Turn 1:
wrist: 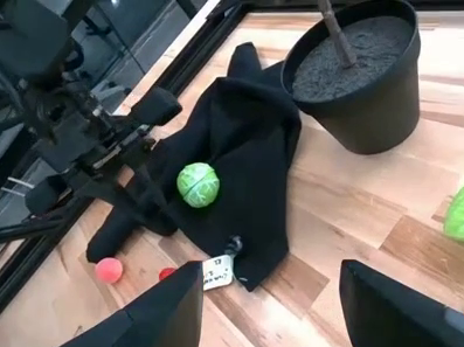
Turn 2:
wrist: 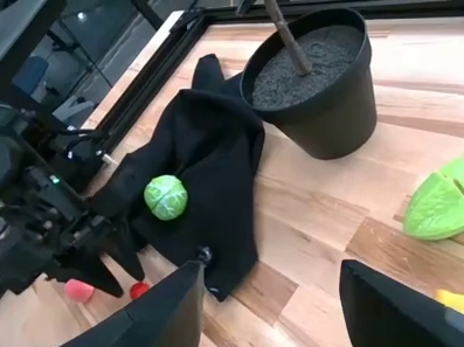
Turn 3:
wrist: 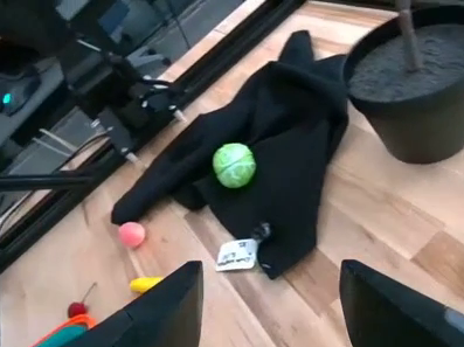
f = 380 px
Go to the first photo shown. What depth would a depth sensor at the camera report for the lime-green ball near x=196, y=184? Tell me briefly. Maybe 17.6 inches.
